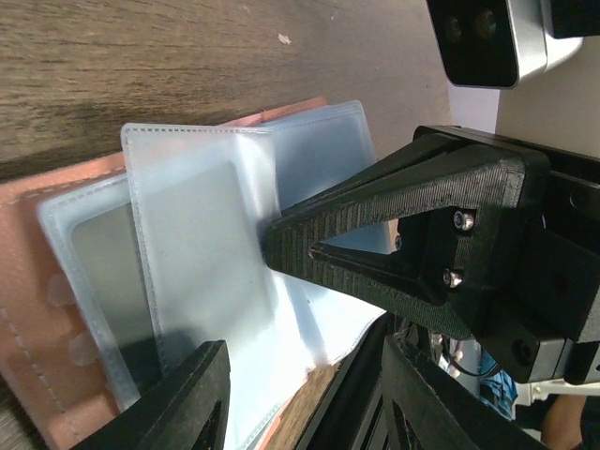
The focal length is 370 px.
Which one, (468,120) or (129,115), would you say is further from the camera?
(468,120)

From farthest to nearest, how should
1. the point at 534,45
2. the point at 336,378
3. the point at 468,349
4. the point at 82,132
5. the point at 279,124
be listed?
the point at 468,349, the point at 336,378, the point at 279,124, the point at 534,45, the point at 82,132

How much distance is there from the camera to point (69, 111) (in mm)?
79

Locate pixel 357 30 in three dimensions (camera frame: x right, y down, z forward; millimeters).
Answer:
(35, -127, 234)

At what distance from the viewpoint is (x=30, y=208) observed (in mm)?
71

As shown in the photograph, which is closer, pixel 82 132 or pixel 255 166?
pixel 82 132

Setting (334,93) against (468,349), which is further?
(468,349)

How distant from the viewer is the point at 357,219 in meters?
0.115

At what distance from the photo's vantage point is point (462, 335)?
126mm

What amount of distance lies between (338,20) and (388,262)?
14.9 cm

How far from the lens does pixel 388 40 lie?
0.293m

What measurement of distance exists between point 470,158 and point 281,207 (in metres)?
0.064

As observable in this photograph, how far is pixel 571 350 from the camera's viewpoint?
0.351 feet

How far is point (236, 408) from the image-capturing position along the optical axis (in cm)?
11.2

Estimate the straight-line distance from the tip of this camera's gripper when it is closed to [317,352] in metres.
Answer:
0.053

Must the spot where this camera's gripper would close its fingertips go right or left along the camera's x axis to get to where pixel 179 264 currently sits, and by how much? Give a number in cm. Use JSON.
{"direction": "left", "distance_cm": 3.3}

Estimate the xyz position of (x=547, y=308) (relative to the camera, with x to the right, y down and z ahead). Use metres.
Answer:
(0.072, 0.024, 0.108)

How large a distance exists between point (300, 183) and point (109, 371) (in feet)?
0.297

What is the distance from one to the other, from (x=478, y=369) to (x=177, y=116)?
73.6 centimetres

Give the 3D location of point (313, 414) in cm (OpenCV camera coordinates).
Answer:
(0.4, 8.5, 16.6)

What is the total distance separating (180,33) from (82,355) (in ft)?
0.297

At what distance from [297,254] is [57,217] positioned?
0.226 feet

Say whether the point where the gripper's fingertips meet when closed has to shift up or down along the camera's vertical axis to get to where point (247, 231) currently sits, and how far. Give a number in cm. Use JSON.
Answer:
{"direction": "up", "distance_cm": 3.4}

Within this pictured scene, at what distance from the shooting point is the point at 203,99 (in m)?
0.114

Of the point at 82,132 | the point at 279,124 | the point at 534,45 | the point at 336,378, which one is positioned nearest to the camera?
the point at 82,132

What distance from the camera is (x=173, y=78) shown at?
0.342ft

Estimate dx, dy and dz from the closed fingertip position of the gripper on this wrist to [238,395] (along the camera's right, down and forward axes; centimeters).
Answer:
(-2.1, 1.7, 1.8)
